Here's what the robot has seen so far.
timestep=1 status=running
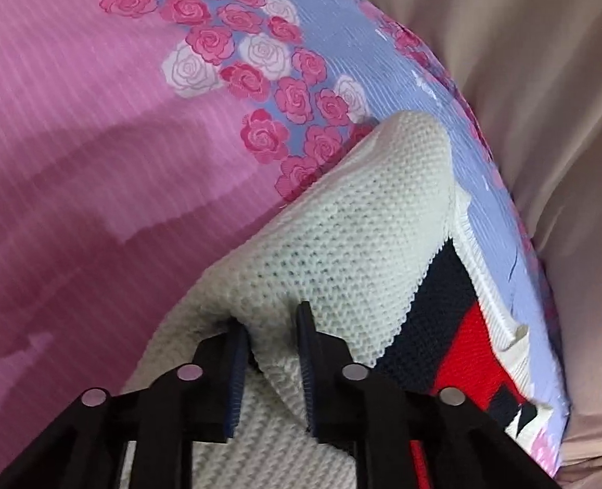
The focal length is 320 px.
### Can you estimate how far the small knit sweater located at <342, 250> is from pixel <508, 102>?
41.3 cm

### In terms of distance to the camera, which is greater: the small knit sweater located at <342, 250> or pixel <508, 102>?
Pixel <508, 102>

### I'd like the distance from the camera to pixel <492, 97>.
37.6 cm

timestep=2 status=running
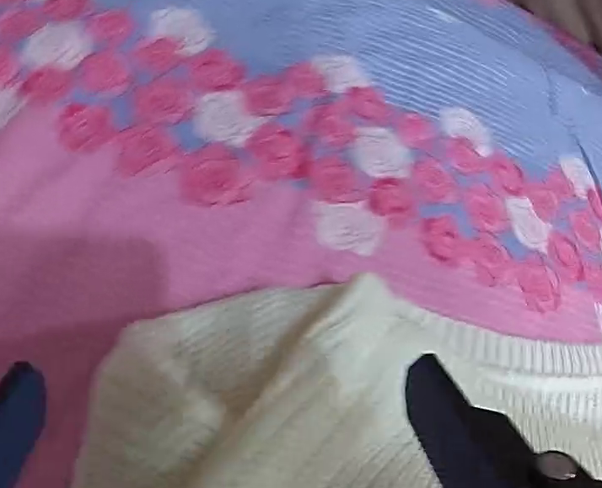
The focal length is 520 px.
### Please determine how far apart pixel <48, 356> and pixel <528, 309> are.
25.3 cm

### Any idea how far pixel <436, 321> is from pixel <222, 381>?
11.2 cm

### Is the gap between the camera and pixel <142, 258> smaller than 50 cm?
Yep

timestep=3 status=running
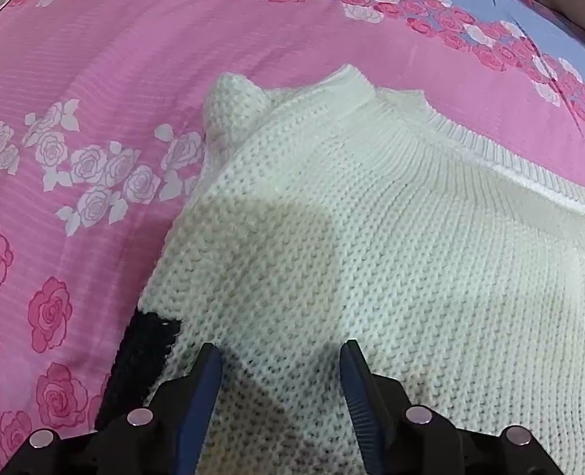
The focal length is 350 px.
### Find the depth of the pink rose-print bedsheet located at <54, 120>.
16.8 cm

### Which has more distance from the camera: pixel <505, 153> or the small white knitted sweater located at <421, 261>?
Pixel <505, 153>

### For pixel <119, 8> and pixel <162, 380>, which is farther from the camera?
Pixel <119, 8>

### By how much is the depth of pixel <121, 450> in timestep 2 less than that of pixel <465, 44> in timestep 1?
16.7 cm

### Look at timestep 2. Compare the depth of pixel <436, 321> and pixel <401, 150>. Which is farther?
Pixel <401, 150>

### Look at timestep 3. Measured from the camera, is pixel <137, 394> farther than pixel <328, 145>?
Nope

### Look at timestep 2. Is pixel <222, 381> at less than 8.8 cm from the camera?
Nope

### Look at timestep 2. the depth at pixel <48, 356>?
18.7 cm

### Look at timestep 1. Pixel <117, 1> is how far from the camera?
12.6 cm

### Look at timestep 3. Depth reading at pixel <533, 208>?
17.8 cm

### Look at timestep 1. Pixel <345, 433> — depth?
6.8 cm

